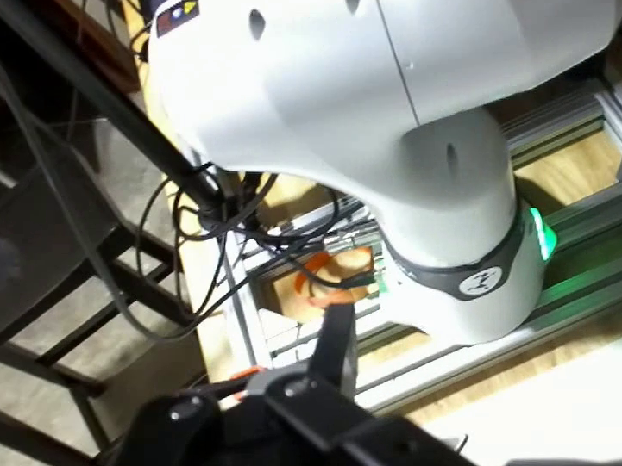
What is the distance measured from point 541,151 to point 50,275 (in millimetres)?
717

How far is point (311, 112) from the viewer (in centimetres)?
33.2

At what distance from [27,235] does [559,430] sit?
2.791 feet

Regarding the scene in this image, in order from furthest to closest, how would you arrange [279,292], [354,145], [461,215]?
1. [279,292]
2. [461,215]
3. [354,145]

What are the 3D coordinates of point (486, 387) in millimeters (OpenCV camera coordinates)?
(162, 143, 566)

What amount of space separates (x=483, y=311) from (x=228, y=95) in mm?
296

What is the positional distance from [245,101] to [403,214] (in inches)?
5.37

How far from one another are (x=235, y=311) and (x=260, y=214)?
0.111m

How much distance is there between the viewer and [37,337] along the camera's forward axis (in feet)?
5.811

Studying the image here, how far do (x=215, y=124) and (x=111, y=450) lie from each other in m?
1.307

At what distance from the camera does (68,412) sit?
1682 mm

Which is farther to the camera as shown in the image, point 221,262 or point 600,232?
point 221,262

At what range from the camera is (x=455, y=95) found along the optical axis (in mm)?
322

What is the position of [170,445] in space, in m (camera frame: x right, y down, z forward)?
(-0.021, 0.033, 0.102)

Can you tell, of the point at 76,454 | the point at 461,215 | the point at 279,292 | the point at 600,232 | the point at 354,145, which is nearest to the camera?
the point at 354,145

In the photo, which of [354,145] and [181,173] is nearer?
[354,145]

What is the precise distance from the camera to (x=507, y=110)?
702mm

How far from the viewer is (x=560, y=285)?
0.568 meters

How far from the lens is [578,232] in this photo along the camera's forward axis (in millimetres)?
589

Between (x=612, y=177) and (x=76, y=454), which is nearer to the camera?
(x=612, y=177)

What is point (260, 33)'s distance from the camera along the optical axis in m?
0.319

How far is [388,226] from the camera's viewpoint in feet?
1.488

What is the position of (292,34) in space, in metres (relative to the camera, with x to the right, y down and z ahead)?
(-0.008, -0.096, 0.314)
